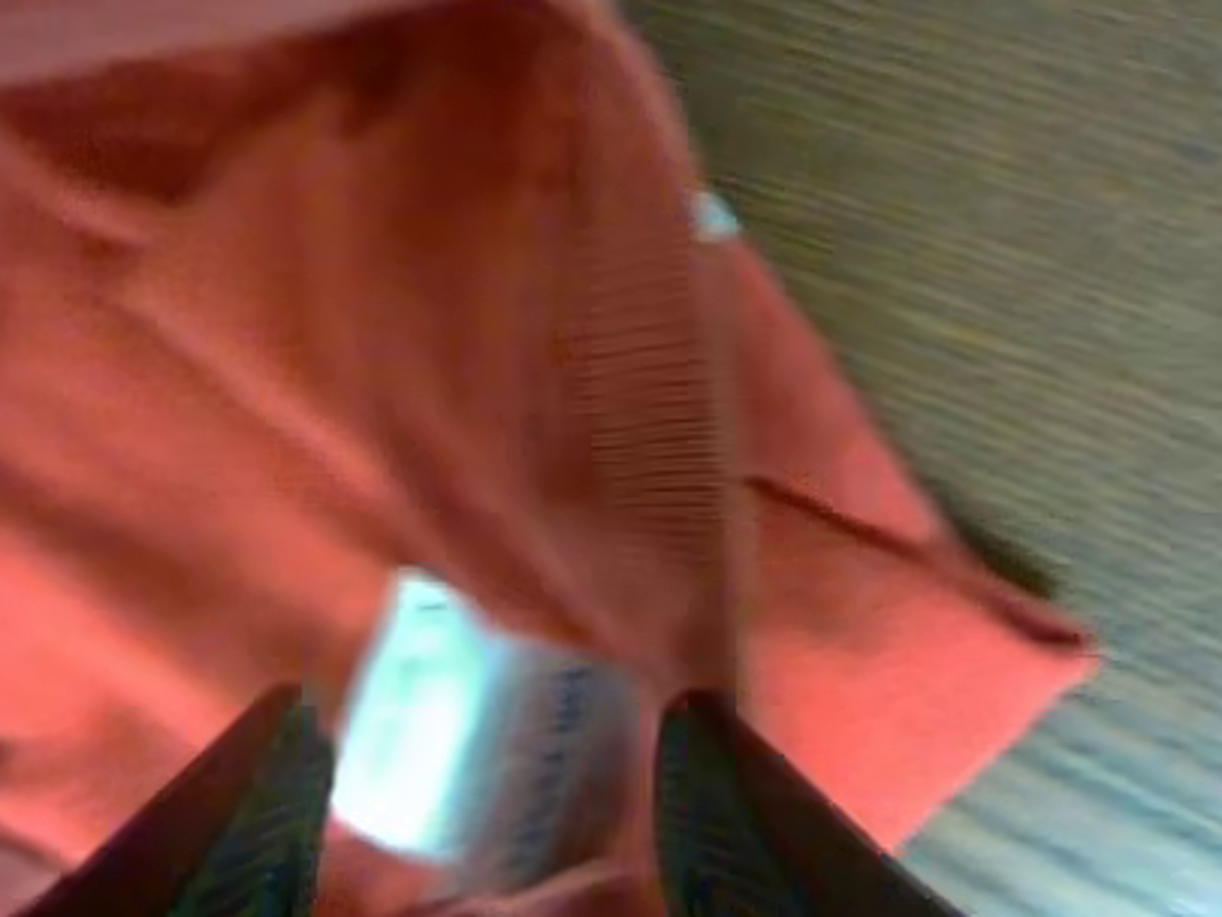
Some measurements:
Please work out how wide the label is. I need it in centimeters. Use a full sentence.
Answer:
Measured across, the label comes to 3.6 centimetres.
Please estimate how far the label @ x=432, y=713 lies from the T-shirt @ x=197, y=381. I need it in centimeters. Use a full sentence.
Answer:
From the label to the T-shirt it is 5.3 centimetres.
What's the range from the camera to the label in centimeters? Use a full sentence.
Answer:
Along the camera's viewing axis, the label is 12.3 centimetres out.
